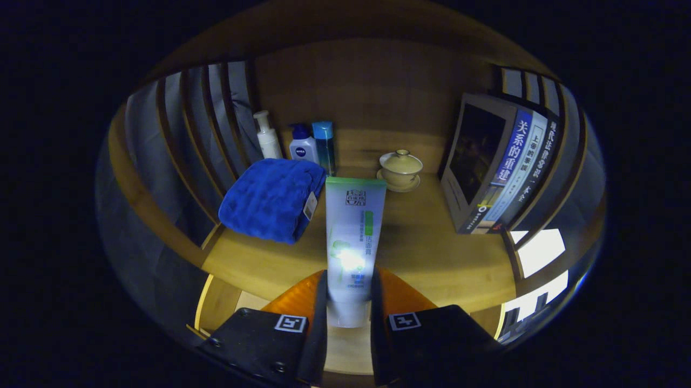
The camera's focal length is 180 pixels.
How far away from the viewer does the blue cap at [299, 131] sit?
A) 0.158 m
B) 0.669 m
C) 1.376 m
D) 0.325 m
D)
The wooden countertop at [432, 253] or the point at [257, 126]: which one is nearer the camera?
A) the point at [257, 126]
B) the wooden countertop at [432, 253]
B)
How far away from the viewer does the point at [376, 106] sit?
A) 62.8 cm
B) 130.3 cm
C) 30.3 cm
C)
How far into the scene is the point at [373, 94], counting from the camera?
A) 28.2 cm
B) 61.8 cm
A)
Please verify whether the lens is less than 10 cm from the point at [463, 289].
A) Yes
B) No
B)
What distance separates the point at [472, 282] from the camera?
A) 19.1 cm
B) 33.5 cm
A)
